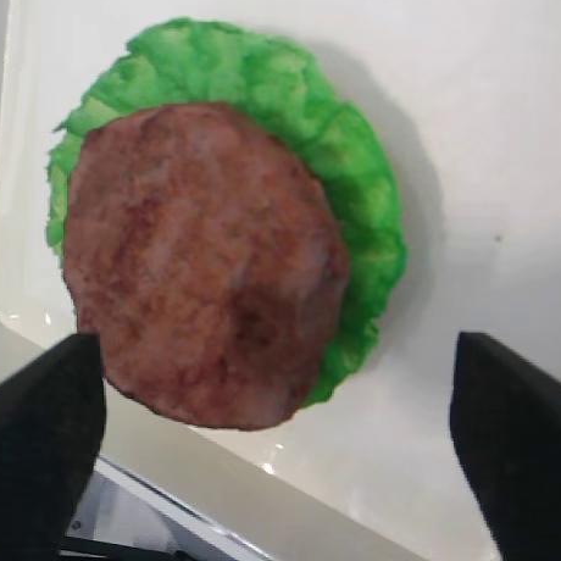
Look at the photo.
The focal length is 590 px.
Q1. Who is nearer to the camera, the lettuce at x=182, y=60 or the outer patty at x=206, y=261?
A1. Pretty sure it's the outer patty.

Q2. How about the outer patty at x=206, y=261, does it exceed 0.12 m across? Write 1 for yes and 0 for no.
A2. 0

